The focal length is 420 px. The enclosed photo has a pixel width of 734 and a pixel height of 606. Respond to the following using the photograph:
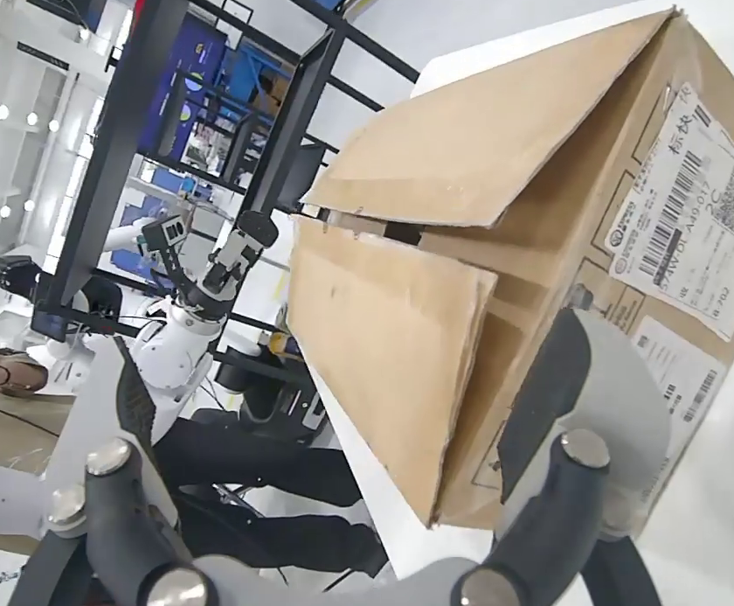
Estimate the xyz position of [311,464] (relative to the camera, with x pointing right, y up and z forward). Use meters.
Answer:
(-0.146, -0.417, 1.084)

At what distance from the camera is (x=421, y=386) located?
0.653 ft

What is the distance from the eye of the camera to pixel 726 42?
288 mm

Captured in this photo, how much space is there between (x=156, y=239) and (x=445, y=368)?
0.48 metres

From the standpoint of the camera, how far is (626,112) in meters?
0.16

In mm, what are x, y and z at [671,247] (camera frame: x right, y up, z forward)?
(139, 24, 191)

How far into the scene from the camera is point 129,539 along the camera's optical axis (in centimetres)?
6.6

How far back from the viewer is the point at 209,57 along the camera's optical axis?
2860mm

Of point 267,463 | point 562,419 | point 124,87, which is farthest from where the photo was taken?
point 267,463

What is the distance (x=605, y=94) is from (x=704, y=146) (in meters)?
0.06

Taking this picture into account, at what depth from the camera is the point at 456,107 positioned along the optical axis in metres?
0.25

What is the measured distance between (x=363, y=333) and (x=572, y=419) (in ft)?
0.61

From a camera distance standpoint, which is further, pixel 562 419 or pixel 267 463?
pixel 267 463

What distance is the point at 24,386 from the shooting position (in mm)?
839

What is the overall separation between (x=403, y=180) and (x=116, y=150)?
807mm

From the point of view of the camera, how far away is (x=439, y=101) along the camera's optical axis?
278mm

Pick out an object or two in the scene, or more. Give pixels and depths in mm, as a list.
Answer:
- white label [690,218]: 191 mm

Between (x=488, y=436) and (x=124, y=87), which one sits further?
(x=124, y=87)
